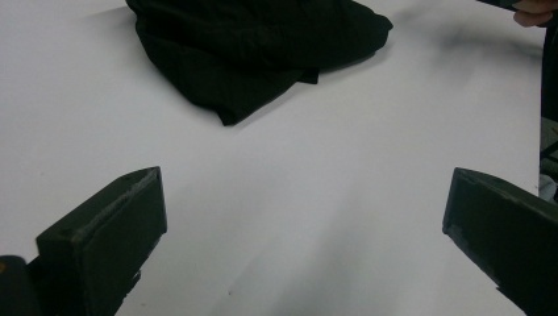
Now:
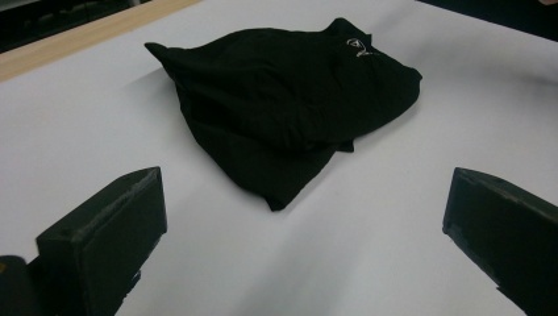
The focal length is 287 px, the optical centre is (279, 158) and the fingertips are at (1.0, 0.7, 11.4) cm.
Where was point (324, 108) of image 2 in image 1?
[285, 29]
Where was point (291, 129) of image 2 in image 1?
[248, 42]
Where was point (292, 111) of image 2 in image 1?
[251, 27]
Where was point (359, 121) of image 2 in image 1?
[323, 49]
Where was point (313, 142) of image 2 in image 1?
[271, 58]
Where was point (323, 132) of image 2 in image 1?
[281, 48]
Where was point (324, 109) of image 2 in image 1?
[285, 30]
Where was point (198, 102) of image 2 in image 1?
[153, 20]
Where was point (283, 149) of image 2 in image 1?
[238, 62]
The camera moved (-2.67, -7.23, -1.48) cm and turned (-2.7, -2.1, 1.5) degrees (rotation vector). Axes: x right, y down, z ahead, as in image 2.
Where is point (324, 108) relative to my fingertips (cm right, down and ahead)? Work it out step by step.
Match in image 1: (285, 29)
Lens distortion: small
Corrected for the turn = (285, 29) rotated by (2.7, 2.1, -1.5) degrees = (292, 12)
Parallax in y = 12 - 108 = -96 px
Pixels from centre = 12 - 158 = -146 px
Depth = (focal length * move down - pixels from centre * move ahead) / parallax = (287 * (-7.23) - (-146) * (-1.48)) / (-96) = (-2075.01 - 216.08) / (-96) = -2291.09 / (-96) = 23.9 cm
Right of the camera = (x - centre x) * depth / focal length = (324 - 279) * 23.9 / 287 = 3.7 cm
Down from the camera = (y - centre y) * depth / focal length = (108 - 158) * 23.9 / 287 = -4.2 cm
Offset = (right, down, depth) - fingertips = (3.7, -4.2, 23.9) - (1.0, 0.7, 11.4) = (2.7, -4.9, 12.5) cm
Between the fingers? no
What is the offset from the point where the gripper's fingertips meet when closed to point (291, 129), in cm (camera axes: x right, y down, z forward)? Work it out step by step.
Match in image 1: (248, 42)
Lens distortion: small
Corrected for the turn = (248, 42) rotated by (2.7, 2.1, -1.5) degrees = (255, 27)
Parallax in y = 27 - 129 = -102 px
Pixels from centre = 27 - 158 = -131 px
Depth = (focal length * move down - pixels from centre * move ahead) / parallax = (287 * (-7.23) - (-131) * (-1.48)) / (-102) = (-2075.01 - 193.88) / (-102) = -2268.89 / (-102) = 22.2 cm
Right of the camera = (x - centre x) * depth / focal length = (291 - 279) * 22.2 / 287 = 0.9 cm
Down from the camera = (y - centre y) * depth / focal length = (129 - 158) * 22.2 / 287 = -2.2 cm
Offset = (right, down, depth) - fingertips = (0.9, -2.2, 22.2) - (1.0, 0.7, 11.4) = (-0.1, -2.9, 10.8) cm
Between the fingers? no
